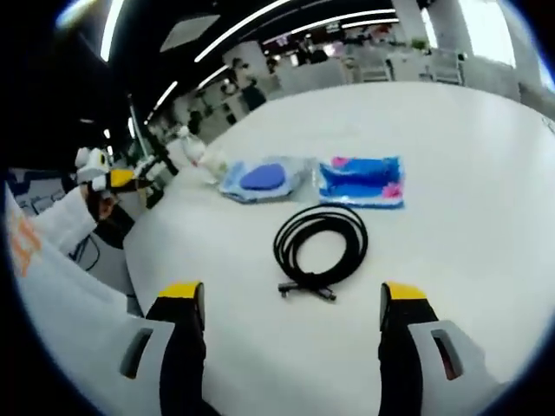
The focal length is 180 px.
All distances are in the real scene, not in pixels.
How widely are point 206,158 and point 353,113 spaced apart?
43.4 cm

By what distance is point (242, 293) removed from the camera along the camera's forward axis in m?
0.213

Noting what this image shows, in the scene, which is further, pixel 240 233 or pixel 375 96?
pixel 375 96

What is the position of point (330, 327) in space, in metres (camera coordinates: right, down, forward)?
(0.043, 0.125, 0.148)

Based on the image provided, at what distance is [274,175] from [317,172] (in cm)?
10.0

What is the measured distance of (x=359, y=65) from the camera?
2.106 meters

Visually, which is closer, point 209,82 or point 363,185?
point 363,185

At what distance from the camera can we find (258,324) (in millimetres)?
175

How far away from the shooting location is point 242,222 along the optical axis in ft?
1.028

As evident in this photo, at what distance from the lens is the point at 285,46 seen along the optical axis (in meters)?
2.614

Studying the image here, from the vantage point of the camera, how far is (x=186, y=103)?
378.2cm

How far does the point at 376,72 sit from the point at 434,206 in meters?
2.946

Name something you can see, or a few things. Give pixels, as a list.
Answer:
- white tabletop [486,173]
- black cable [321,245]

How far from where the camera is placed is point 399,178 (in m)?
0.229

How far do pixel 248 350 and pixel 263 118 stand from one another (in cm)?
84.7

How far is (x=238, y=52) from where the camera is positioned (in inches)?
118.91

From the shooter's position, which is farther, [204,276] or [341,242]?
[204,276]

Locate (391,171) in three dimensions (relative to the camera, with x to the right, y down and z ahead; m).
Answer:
(0.147, -0.044, 0.228)
